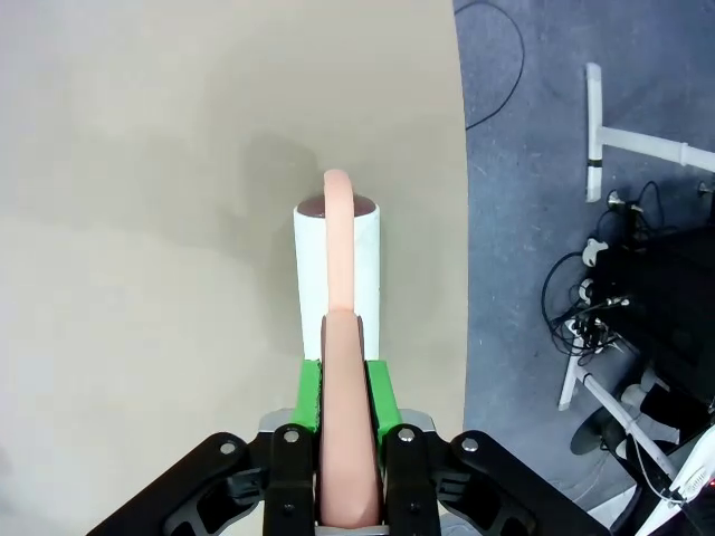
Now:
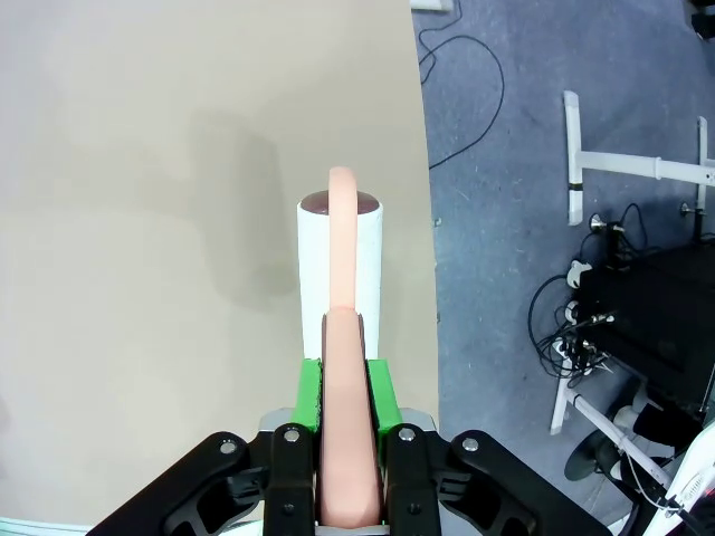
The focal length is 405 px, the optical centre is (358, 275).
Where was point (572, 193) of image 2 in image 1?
[591, 170]
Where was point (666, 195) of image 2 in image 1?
[685, 175]
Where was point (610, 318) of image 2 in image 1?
[625, 302]
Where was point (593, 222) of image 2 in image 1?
[611, 199]
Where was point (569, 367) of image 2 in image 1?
[580, 346]
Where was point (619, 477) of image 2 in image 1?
[624, 456]
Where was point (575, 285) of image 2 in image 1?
[591, 263]
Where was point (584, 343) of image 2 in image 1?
[596, 321]
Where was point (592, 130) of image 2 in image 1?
[613, 105]
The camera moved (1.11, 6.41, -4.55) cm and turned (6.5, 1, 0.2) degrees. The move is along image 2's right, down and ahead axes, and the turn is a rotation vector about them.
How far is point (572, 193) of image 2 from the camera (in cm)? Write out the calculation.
In image 1: (591, 170)
Lens distortion: too large to triangulate
Depth: about 121.7 cm
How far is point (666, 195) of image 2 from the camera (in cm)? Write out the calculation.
In image 1: (685, 175)
Lens distortion: too large to triangulate
Depth: about 133.9 cm
